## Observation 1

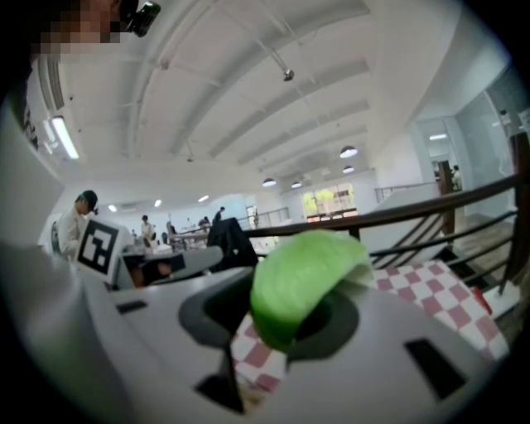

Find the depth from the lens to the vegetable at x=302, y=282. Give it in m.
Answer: 0.07 m
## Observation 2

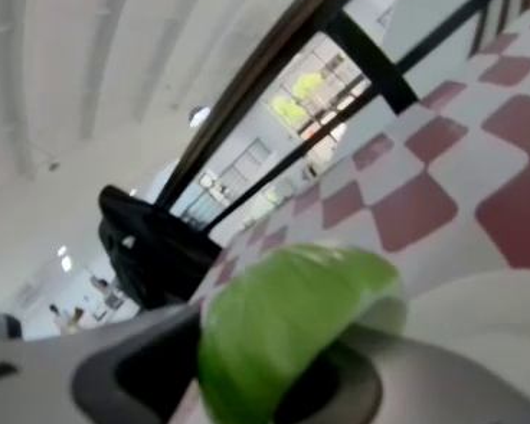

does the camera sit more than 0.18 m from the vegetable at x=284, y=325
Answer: no
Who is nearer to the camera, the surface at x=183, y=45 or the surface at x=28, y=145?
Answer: the surface at x=28, y=145
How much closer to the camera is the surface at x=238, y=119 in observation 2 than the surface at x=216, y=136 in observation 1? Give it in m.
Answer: 2.96 m
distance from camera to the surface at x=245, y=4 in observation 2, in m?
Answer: 3.68 m
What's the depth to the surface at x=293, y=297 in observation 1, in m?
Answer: 0.07 m
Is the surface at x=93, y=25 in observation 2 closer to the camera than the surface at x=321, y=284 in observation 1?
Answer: no
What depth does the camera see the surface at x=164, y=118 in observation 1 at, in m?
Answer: 1.92 m
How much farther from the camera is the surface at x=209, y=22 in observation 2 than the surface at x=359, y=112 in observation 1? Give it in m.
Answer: 0.92 m
